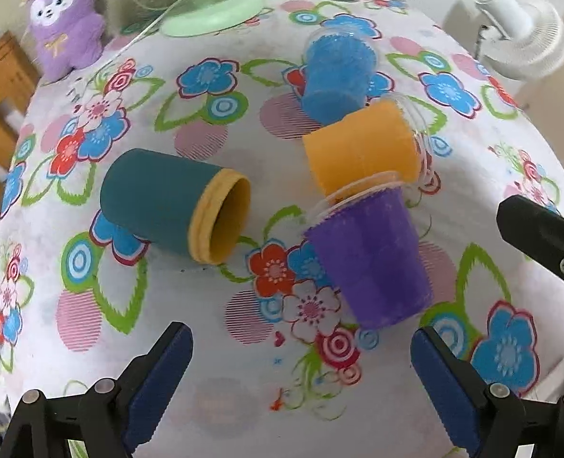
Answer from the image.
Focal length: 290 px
Measured from the camera, the surface at <244, 44> is 332 mm away.
Comparing the surface at <430, 196> with the surface at <242, 401>, the object at greater depth is the surface at <430, 196>.
From the viewpoint of this photo, the surface at <438, 22> is 601 mm away.
The camera depth at the surface at <528, 157> is 250 mm.
A straight line from the surface at <528, 157> to the surface at <438, 22> would be 642 mm long.
